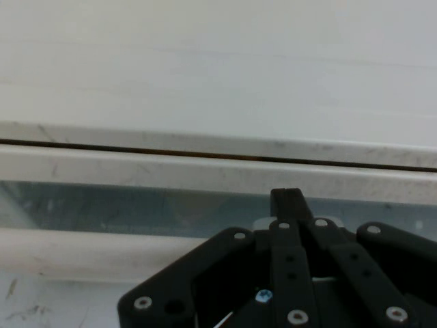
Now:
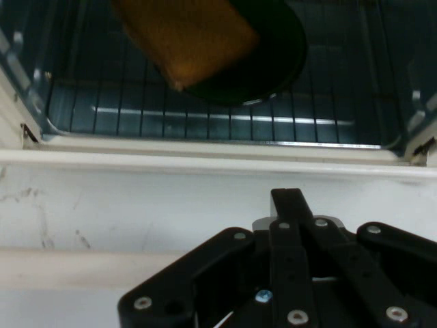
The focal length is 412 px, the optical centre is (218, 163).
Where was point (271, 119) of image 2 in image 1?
hidden
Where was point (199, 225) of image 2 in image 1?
out of view
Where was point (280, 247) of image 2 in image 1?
on the gripper
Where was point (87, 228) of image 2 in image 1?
out of view
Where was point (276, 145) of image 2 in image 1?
hidden
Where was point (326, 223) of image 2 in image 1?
on the gripper
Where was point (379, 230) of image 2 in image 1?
on the gripper
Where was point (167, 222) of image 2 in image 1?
out of view
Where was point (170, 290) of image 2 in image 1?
on the gripper
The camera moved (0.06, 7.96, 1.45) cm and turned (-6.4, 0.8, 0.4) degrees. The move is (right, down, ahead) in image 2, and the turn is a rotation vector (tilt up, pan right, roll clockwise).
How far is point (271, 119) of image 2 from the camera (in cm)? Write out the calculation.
Same point in image 1: hidden, so can't triangulate
Estimated depth: about 48.4 cm
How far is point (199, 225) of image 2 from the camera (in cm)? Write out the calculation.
Same point in image 1: out of view, so can't triangulate
Estimated depth: about 45.1 cm
